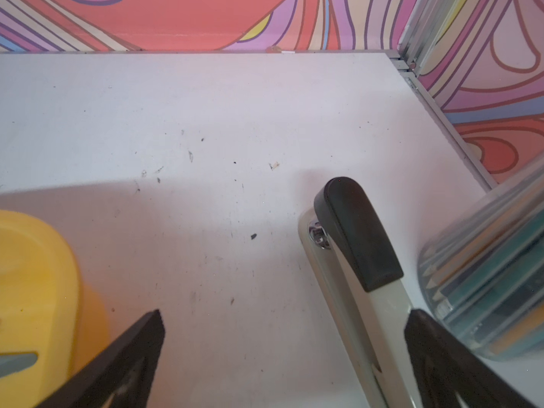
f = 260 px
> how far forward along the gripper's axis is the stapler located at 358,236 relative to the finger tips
Roughly 0.057 metres.
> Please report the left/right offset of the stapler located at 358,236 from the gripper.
Right: 0.040 metres.
